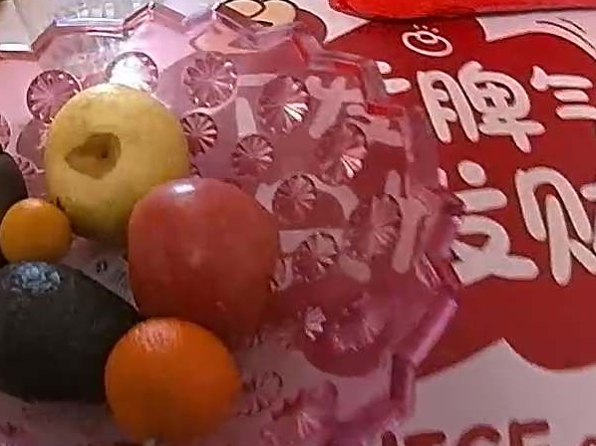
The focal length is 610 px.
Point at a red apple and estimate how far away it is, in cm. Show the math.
Position in the image: (204, 247)
Edges: (127, 230), (271, 280)
Size in the image = sqrt((271 - 127)^2 + (280 - 230)^2) = 152 px
Physical size: about 5.6 cm
Depth = focal length * physical size / size in the image = 610 * 5.6 / 152 = 22.5 cm
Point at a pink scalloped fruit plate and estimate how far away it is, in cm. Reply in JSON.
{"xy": [282, 116], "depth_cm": 28.0}
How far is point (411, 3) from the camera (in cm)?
36.3
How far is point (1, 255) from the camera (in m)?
0.258
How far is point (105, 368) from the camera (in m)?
0.225
